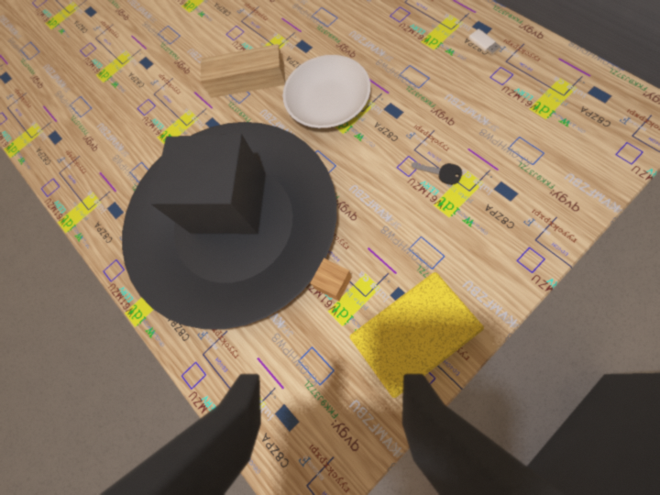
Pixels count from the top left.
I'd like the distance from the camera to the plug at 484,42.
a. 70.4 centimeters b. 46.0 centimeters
b
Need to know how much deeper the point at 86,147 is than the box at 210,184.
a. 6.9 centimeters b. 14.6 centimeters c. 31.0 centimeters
b
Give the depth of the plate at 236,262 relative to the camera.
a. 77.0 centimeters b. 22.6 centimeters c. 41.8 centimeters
c
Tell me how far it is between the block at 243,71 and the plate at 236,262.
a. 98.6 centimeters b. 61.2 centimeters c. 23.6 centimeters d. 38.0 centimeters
c
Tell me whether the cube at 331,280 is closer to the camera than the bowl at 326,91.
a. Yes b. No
a
